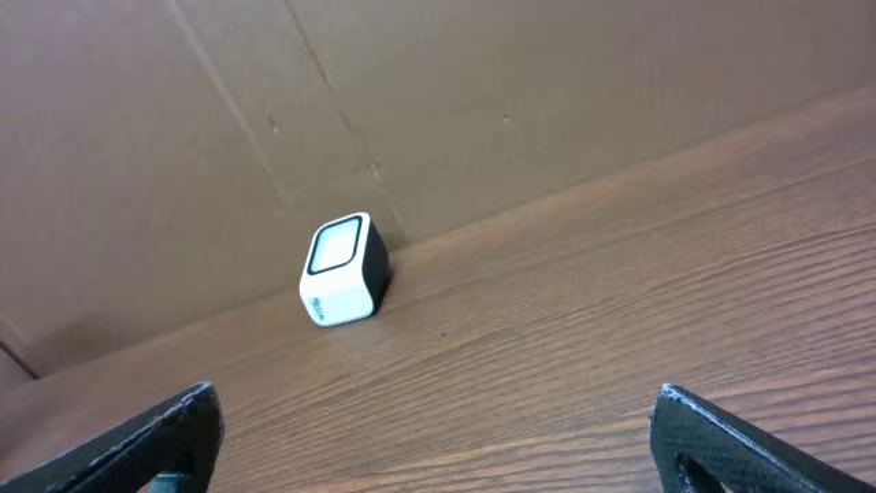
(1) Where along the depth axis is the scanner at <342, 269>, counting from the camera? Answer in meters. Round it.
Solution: About 0.52 meters.
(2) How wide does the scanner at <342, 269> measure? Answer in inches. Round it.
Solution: Somewhere near 5 inches.
